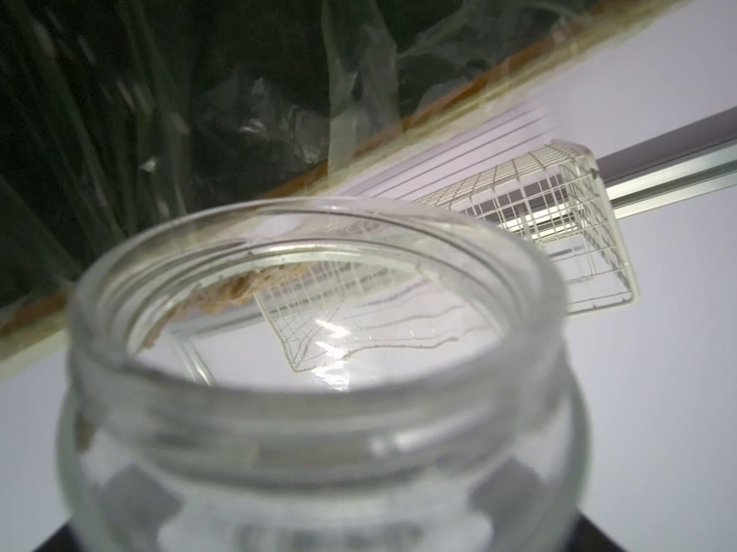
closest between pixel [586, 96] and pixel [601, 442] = pixel [586, 96]
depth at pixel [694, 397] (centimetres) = 37.2
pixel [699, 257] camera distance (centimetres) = 33.0
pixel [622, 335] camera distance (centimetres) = 36.9
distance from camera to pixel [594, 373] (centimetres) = 38.8
